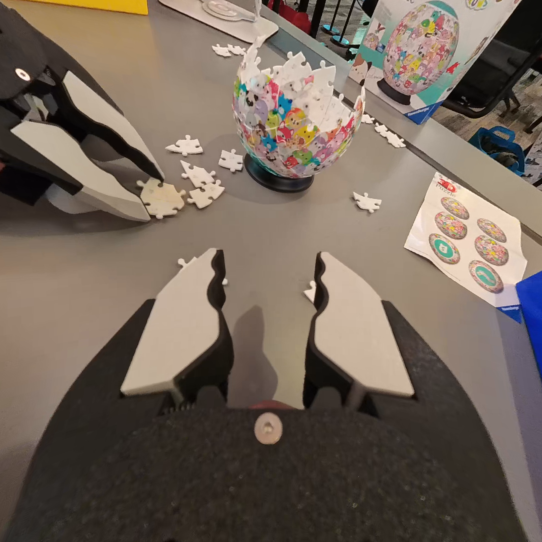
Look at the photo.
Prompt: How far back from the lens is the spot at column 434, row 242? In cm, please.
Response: Looks like 28.7 centimetres.

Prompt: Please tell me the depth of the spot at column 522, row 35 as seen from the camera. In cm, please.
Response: About 110.9 centimetres.

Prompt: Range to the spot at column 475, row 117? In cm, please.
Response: Approximately 131.1 centimetres.

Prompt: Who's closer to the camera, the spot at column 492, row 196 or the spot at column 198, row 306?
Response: The spot at column 198, row 306 is closest.

